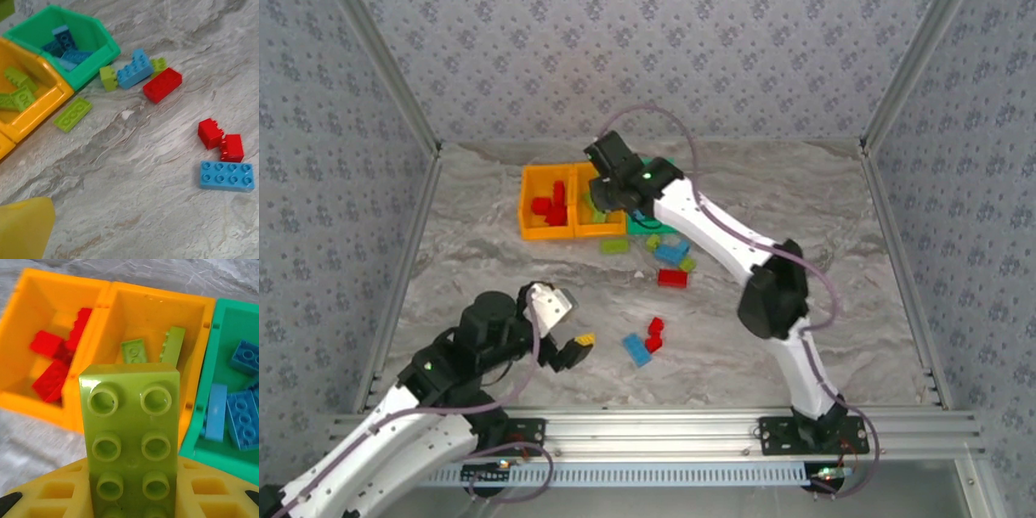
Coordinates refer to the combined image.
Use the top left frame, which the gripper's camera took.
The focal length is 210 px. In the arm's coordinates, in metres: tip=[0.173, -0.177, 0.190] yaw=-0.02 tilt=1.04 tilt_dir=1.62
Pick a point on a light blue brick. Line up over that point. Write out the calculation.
Light blue brick: pixel (228, 174)
Where the gripper would land: (177, 247)
Gap right in the picture ≈ 0.066 m
Gap up in the picture ≈ 0.077 m
Picture right, in the arm's axes = (cos(yaw), sin(yaw)) = (cos(-0.02), sin(-0.02)) = (1.000, -0.020)
Picture up, in the arm's axes = (-sin(yaw), cos(yaw)) = (0.020, 1.000)
Move = gap right × picture right + gap up × picture up = 0.066 × (1.000, -0.020) + 0.077 × (0.020, 1.000) = (0.068, 0.076) m
New position = tip + move = (0.173, -0.177) + (0.068, 0.076) = (0.241, -0.101) m
Distance to move = √(0.068² + 0.076²) = 0.102 m
Lined up before the move (within 0.02 m)? 0.102 ≥ 0.02, so no
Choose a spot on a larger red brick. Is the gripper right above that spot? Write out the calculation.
Larger red brick: pixel (163, 84)
Where the gripper would land: (177, 247)
Gap right in the picture ≈ -0.011 m
Gap up in the picture ≈ 0.236 m
Picture right, in the arm's axes = (cos(yaw), sin(yaw)) = (cos(-0.02), sin(-0.02)) = (1.000, -0.020)
Picture up, in the arm's axes = (-sin(yaw), cos(yaw)) = (0.020, 1.000)
Move = gap right × picture right + gap up × picture up = -0.011 × (1.000, -0.020) + 0.236 × (0.020, 1.000) = (-0.006, 0.236) m
New position = tip + move = (0.173, -0.177) + (-0.006, 0.236) = (0.167, 0.059) m
Distance to move = √((-0.006)² + 0.236²) = 0.236 m
Lined up (within 0.02 m)? 0.236 ≥ 0.02, so no
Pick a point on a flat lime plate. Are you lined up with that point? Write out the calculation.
Flat lime plate: pixel (73, 114)
Where the gripper would land: (177, 247)
Gap right in the picture ≈ -0.164 m
Gap up in the picture ≈ 0.197 m
Picture right, in the arm's axes = (cos(yaw), sin(yaw)) = (cos(-0.02), sin(-0.02)) = (1.000, -0.020)
Picture up, in the arm's axes = (-sin(yaw), cos(yaw)) = (0.020, 1.000)
Move = gap right × picture right + gap up × picture up = -0.164 × (1.000, -0.020) + 0.197 × (0.020, 1.000) = (-0.160, 0.200) m
New position = tip + move = (0.173, -0.177) + (-0.160, 0.200) = (0.013, 0.023) m
Distance to move = √((-0.160)² + 0.200²) = 0.256 m
Lined up (within 0.02 m)? 0.256 ≥ 0.02, so no
